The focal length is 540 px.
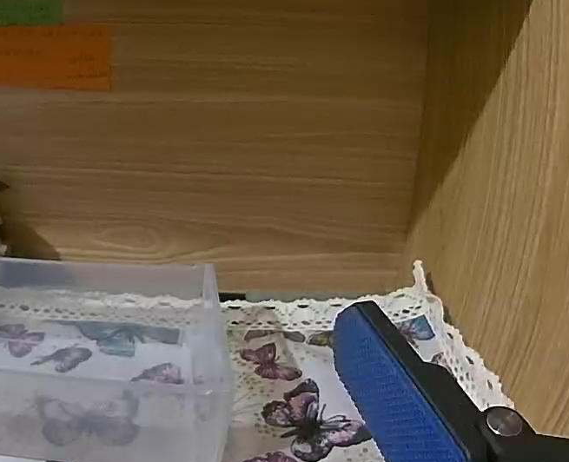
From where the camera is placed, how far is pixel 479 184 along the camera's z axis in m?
0.428

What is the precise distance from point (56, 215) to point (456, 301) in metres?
0.395

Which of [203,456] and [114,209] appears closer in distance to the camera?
[203,456]

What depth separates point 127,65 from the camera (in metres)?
0.471

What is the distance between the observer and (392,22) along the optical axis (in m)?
0.500

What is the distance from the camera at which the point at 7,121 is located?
0.467 metres

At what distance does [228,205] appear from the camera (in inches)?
21.17

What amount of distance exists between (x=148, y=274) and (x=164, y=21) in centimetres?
23.4

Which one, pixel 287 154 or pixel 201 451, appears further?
pixel 287 154

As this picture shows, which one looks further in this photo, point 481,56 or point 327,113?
point 327,113

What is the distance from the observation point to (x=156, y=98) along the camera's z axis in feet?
1.599

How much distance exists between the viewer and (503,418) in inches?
3.23

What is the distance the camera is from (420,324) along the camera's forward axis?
19.28 inches

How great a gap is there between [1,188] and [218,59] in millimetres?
256

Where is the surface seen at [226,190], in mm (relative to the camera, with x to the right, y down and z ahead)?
(-58, -40, 532)

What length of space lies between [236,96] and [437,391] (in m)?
0.445

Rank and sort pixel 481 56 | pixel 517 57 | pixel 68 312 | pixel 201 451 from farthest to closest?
pixel 68 312
pixel 481 56
pixel 517 57
pixel 201 451

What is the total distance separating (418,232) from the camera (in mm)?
545

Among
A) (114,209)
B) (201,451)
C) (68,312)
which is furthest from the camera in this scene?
(114,209)

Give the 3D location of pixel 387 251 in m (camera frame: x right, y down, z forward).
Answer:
(0.115, 0.024, 0.587)

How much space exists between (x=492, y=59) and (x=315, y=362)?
0.278 meters

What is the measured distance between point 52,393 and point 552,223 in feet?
1.069

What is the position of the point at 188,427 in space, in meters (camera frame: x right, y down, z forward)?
(-0.049, 0.115, 0.295)
